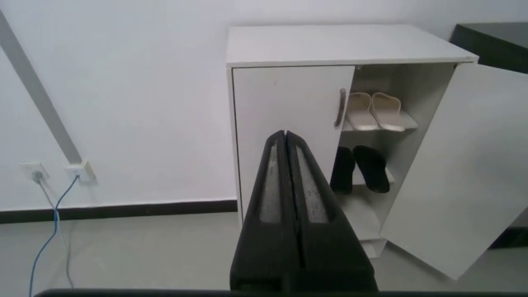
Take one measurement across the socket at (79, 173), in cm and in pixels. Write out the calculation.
True span ~ 8.8 cm
Opposite edges: (69, 176), (93, 171)
Span in the image = sqrt((93 - 69)**2 + (176 - 171)**2) = 25 px
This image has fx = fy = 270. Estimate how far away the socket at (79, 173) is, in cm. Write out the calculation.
Depth = focal length * true span / span in the image = 270 * 8.8 / 25 = 95.0 cm
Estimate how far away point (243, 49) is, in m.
0.563
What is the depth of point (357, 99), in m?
0.798
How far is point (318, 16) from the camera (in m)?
0.753
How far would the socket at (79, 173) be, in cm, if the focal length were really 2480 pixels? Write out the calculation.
Depth = focal length * true span / span in the image = 2480 * 8.8 / 25 = 873.0 cm
